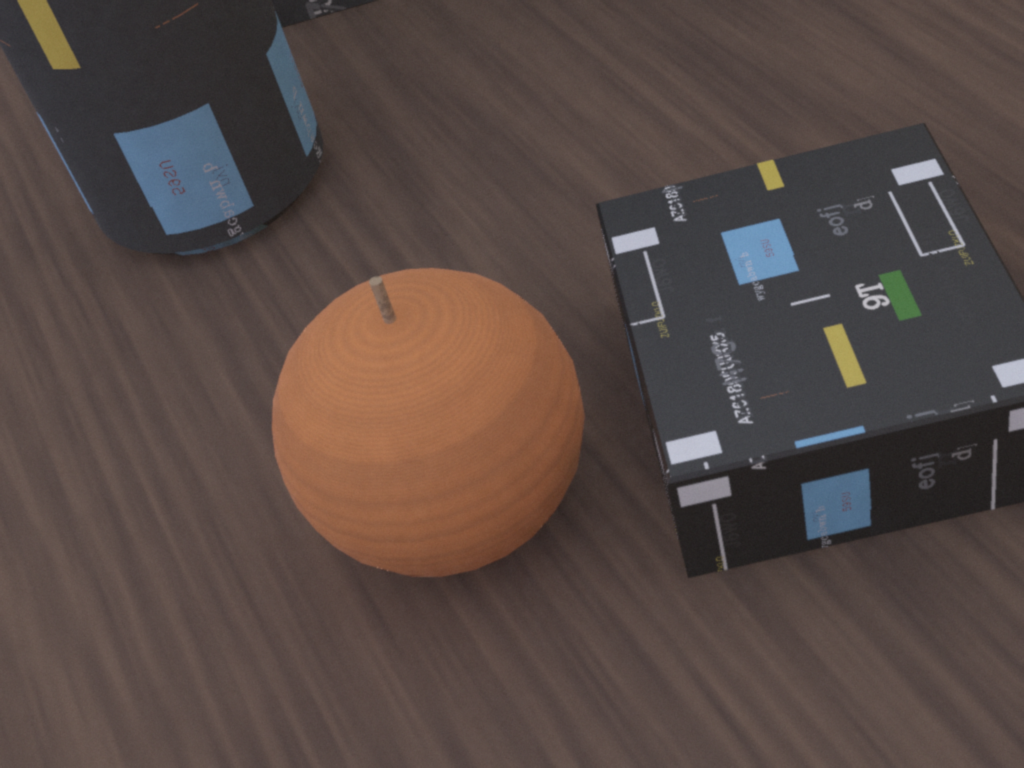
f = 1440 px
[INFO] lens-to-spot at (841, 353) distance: 0.28 metres
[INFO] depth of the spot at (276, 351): 0.37 metres
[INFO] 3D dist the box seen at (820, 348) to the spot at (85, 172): 0.21 metres
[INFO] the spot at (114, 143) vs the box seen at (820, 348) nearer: the box seen at (820, 348)
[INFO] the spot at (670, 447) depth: 0.27 metres
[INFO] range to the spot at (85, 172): 0.38 metres
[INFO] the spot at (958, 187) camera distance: 0.31 metres
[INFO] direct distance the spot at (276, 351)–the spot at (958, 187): 0.17 metres
